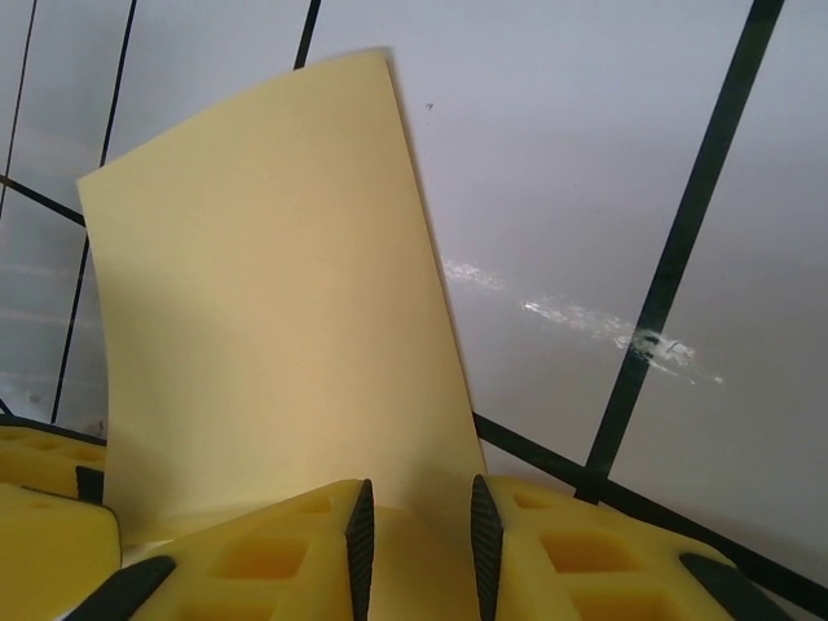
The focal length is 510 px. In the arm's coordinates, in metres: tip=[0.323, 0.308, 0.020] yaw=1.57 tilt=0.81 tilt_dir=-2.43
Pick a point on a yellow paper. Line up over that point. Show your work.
Yellow paper: pixel (282, 352)
Where the gripper would land: (446, 496)
Offset right in the picture ≈ -0.044 m
Offset up in the picture ≈ 0.030 m
Picture right, in the arm's axes = (cos(yaw), sin(yaw)) = (cos(1.57), sin(1.57)) = (0.001, 1.000)
Picture up, in the arm's axes = (-sin(yaw), cos(yaw)) = (-1.000, 0.001)
Move = offset right × picture right + offset up × picture up = -0.044 × (0.001, 1.000) + 0.030 × (-1.000, 0.001) = (-0.030, -0.044) m
Target = tip + move = (0.323, 0.308) + (-0.030, -0.044) = (0.293, 0.264) m
Length of the move = √((-0.030)² + (-0.044)²) = 0.053 m
Lined up before the move (within 0.02 m)? 0.053 ≥ 0.02, so no
